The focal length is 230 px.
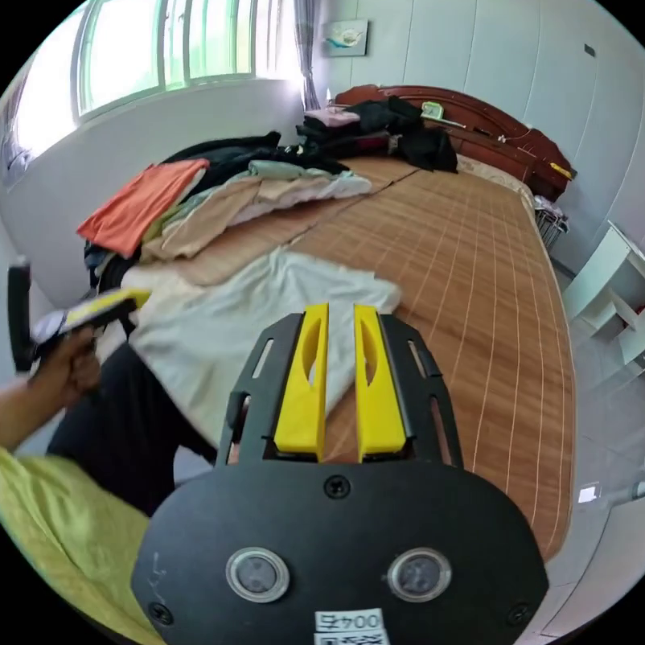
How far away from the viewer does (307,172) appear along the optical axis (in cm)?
71.9

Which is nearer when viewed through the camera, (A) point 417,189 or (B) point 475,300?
(B) point 475,300

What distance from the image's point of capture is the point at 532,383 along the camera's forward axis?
33.5cm

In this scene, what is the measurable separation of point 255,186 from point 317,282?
47.6 cm

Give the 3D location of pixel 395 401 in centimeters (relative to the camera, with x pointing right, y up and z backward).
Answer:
(2.4, -2.7, -7.1)

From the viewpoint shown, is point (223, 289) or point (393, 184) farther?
point (393, 184)

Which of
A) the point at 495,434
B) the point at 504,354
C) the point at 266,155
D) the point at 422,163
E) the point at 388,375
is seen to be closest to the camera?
the point at 388,375

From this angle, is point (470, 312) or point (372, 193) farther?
point (372, 193)

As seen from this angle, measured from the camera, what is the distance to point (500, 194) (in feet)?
3.651

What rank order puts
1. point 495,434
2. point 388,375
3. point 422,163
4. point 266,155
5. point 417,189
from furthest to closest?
point 422,163 > point 417,189 > point 266,155 > point 495,434 > point 388,375

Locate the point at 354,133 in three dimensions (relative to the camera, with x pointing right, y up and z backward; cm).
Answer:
(18.7, 129.5, -120.9)

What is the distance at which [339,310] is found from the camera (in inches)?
17.43

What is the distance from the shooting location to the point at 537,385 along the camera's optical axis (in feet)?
1.081

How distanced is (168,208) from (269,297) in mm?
519

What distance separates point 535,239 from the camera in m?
0.736

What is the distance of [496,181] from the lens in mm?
1268

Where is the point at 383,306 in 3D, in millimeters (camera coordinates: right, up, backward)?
(119, 31, -429)

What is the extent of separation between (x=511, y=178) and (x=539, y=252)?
1.207m

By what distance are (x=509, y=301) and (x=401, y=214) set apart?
19.37 inches

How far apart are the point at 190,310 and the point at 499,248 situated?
3.223ft

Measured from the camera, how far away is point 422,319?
44.9cm

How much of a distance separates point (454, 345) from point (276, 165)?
2.518ft

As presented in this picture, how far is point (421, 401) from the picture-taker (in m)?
0.070
